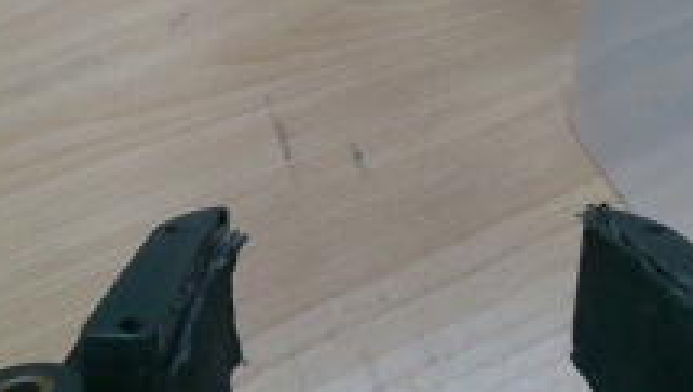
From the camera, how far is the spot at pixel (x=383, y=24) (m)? 0.255 metres
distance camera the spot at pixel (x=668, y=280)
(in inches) 3.2 inches
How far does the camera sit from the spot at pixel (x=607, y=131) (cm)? 20.0 centimetres
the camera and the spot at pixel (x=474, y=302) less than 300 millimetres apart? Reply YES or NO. YES
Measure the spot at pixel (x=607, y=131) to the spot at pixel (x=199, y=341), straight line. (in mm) 153 millimetres
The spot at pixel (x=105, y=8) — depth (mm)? 283 millimetres
